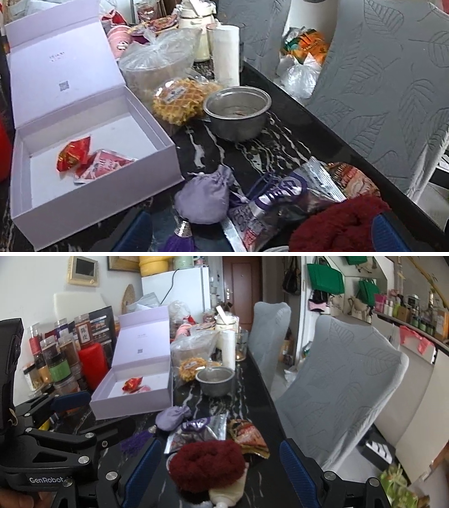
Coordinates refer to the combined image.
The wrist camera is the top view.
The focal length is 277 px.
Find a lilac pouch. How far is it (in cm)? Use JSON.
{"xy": [203, 199], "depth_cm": 27.6}
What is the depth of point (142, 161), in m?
0.287
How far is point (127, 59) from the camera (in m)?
0.449
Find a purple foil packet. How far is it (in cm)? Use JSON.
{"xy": [283, 205], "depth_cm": 25.7}
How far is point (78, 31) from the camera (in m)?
0.461
